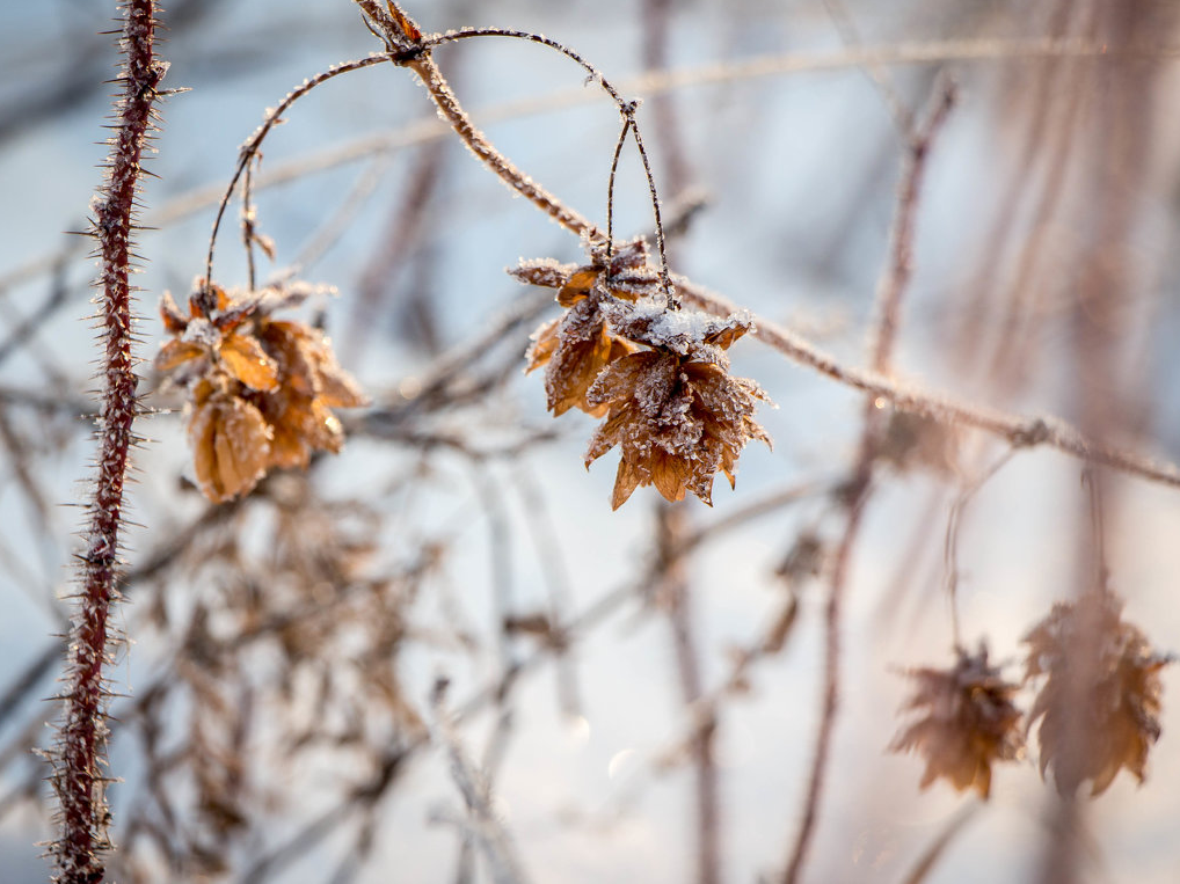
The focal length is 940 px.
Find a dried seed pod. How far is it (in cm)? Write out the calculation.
Position in the image: (252, 388)
Edges: (210, 291), (291, 466)
Size in the image = sqrt((291 - 210)**2 + (466 - 291)**2) = 193 px
True size ~ 2.9 cm
Distance from the camera = focal length * true size / size in the image = 940 * 2.9 / 193 = 14.1 cm
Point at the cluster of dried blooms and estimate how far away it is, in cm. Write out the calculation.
Position in the image: (1064, 708)
Edges: (889, 746), (1170, 660)
Size in the image = sqrt((1170 - 889)**2 + (746 - 660)**2) = 294 px
True size ~ 4.7 cm
Distance from the camera = focal length * true size / size in the image = 940 * 4.7 / 294 = 15.0 cm
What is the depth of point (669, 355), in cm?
12.1
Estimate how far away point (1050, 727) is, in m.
0.150
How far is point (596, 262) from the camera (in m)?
0.126
